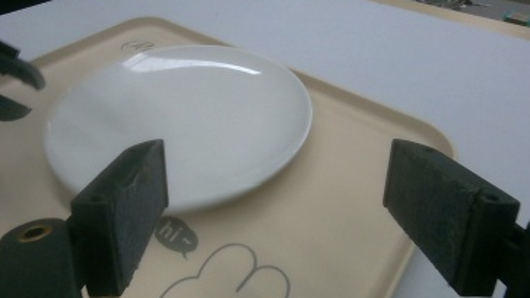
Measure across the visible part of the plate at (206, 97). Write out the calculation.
Real span ≈ 20.7 cm
Opposite edges: (44, 142), (311, 116)
Span in pixels = √((311 − 44)² + (142 − 116)²) = 268 px
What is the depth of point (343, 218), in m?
0.195
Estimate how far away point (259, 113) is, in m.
0.268
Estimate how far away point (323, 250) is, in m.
0.180
